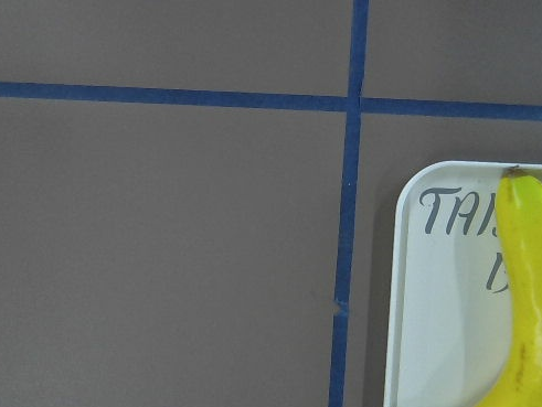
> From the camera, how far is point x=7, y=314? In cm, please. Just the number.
34.4
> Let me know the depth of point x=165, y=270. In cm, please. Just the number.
34.4
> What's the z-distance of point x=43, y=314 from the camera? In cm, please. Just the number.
34.5
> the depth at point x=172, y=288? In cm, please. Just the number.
34.5
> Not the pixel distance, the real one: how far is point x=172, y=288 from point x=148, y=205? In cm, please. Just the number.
5.8
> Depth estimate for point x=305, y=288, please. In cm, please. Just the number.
34.6
